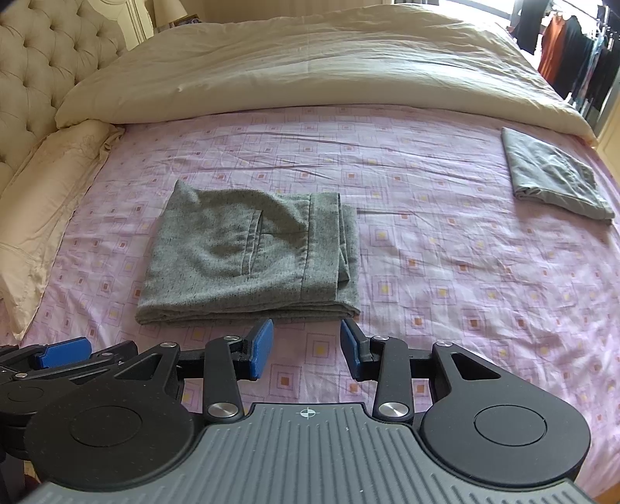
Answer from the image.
Q: Pick the nearer of the point at (352, 29) and the point at (414, 138).
A: The point at (414, 138).
Q: Depth of the cream duvet near (310, 65) from the viewer, in m?
A: 0.659 m.
Q: Which is farther away in this picture, the point at (89, 240) or the sheet near (426, 252)?
A: The point at (89, 240).
Q: how far the point at (392, 46) from the sheet near (426, 252)
(Unit: m)
A: 0.784 m.
Q: I'd like to know the distance between the cream duvet near (310, 65) and the point at (414, 138). (Unit: m)
A: 0.364 m.
Q: distance the point at (82, 178) and the point at (352, 29)
(Unit: m)
A: 1.064 m.
